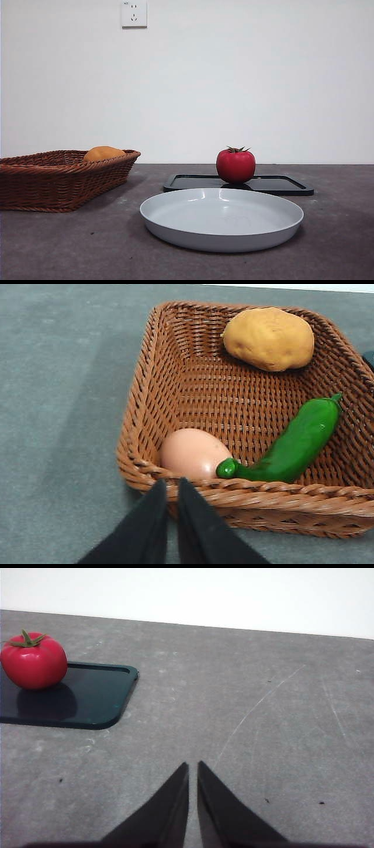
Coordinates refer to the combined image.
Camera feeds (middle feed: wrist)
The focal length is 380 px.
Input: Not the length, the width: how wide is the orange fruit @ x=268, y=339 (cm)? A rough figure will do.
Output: 6 centimetres
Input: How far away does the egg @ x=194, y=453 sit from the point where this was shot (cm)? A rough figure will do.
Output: 24 centimetres
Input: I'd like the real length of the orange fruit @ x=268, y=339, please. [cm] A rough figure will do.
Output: 9 centimetres
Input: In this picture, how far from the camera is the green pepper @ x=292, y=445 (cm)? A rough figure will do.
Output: 27 centimetres
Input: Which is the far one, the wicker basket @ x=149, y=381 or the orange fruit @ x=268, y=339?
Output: the orange fruit
